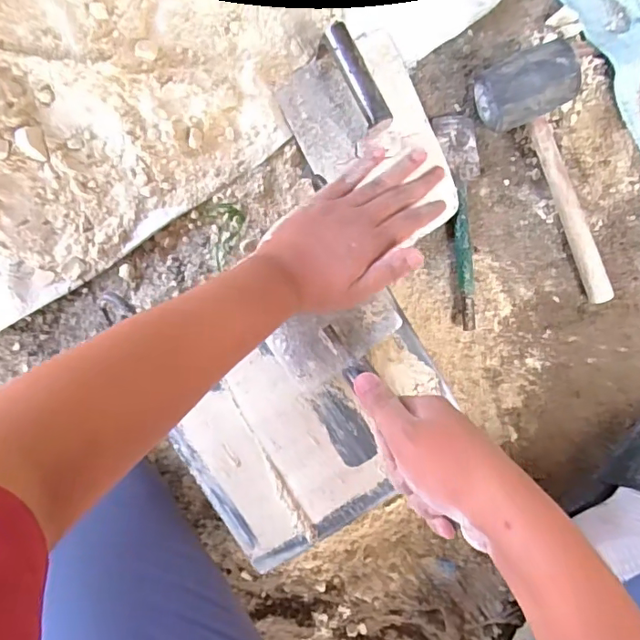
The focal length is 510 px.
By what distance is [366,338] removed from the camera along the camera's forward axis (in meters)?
0.456

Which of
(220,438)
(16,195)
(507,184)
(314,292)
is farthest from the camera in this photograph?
(507,184)

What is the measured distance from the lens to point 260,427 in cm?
47.8

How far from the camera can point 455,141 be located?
1.908ft

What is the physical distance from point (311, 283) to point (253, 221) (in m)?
0.192

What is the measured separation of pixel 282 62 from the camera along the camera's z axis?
1.824ft

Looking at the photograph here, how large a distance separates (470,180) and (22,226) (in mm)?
494

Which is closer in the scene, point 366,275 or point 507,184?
point 366,275

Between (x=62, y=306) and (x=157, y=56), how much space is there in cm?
28.9

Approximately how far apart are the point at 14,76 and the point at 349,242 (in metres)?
0.411

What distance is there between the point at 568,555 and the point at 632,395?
0.427 m

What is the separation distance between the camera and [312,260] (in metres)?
0.417

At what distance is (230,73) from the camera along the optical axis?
54.9cm

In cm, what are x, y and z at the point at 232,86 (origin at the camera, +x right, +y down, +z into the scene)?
(-9.3, -25.1, 55.1)

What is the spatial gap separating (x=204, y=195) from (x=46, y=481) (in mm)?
402

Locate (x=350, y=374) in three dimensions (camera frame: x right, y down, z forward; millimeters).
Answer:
(23, 41, 391)

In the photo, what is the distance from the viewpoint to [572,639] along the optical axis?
0.888ft

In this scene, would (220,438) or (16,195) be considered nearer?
(220,438)

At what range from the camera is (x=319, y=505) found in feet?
1.586

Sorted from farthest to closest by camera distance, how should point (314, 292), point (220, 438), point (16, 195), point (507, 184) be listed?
point (507, 184) → point (16, 195) → point (220, 438) → point (314, 292)

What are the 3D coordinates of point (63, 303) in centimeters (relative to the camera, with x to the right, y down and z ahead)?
(-28.2, -1.9, 56.5)

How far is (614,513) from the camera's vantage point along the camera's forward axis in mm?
566
